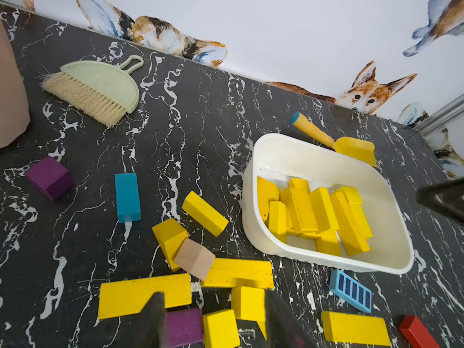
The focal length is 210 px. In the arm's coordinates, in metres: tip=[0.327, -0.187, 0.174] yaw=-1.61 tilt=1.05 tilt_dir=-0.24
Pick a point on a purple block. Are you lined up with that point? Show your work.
Purple block: pixel (184, 327)
Spot straight below the gripper: (166, 312)
Gap right in the image: about 0.016 m
Gap up in the image: about -0.012 m
Image right, in the arm's axes = (cos(yaw), sin(yaw)) = (cos(-1.61), sin(-1.61)) = (-0.039, -0.999)
Image up, in the arm's axes = (-sin(yaw), cos(yaw)) = (0.999, -0.039)
Move = gap right * image right + gap up * image up = 0.016 * (-0.039, -0.999) + (-0.012) * (0.999, -0.039) = (-0.013, -0.016) m
Goal = tip + move = (0.327, -0.187) + (-0.013, -0.016) = (0.314, -0.203) m
Length of the move = sqrt((-0.013)^2 + (-0.016)^2) = 0.021 m
Lined up (within 0.02 m)? 0.021 >= 0.02, so no
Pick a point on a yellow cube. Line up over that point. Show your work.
Yellow cube: pixel (219, 331)
Spot straight below the gripper: (166, 312)
Gap right in the image: about 0.050 m
Gap up in the image: about -0.016 m
Image right, in the arm's axes = (cos(yaw), sin(yaw)) = (cos(-1.61), sin(-1.61)) = (-0.039, -0.999)
Image up, in the arm's axes = (-sin(yaw), cos(yaw)) = (0.999, -0.039)
Move = gap right * image right + gap up * image up = 0.050 * (-0.039, -0.999) + (-0.016) * (0.999, -0.039) = (-0.018, -0.049) m
Goal = tip + move = (0.327, -0.187) + (-0.018, -0.049) = (0.309, -0.236) m
Length of the move = sqrt((-0.018)^2 + (-0.049)^2) = 0.052 m
Lined up before moving (within 0.02 m)? 0.052 >= 0.02, so no
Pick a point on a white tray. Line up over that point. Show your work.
White tray: pixel (280, 157)
Spot straight below the gripper: (166, 312)
Gap right in the image: about 0.150 m
Gap up in the image: about 0.201 m
Image right, in the arm's axes = (cos(yaw), sin(yaw)) = (cos(-1.61), sin(-1.61)) = (-0.039, -0.999)
Image up, in the arm's axes = (-sin(yaw), cos(yaw)) = (0.999, -0.039)
Move = gap right * image right + gap up * image up = 0.150 * (-0.039, -0.999) + 0.201 * (0.999, -0.039) = (0.195, -0.158) m
Goal = tip + move = (0.327, -0.187) + (0.195, -0.158) = (0.522, -0.345) m
Length of the move = sqrt(0.195^2 + (-0.158)^2) = 0.251 m
Lined up before moving (within 0.02 m)? 0.251 >= 0.02, so no
